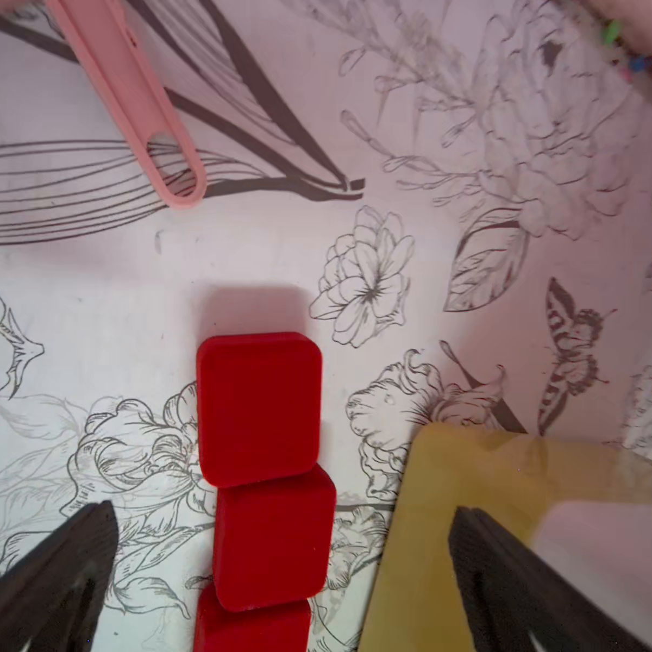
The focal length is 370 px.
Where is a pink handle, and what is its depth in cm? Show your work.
Location: (143, 102)
Endpoints: (108, 108), (158, 79)
Size in the image = sqrt((158 - 108)^2 + (108 - 79)^2) = 58 px
Real size: about 2.1 cm
Depth = focal length * real size / size in the image = 370 * 2.1 / 58 = 13.4 cm
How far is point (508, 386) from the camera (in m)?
0.224
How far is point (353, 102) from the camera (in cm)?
16.6
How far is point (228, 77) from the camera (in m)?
0.148
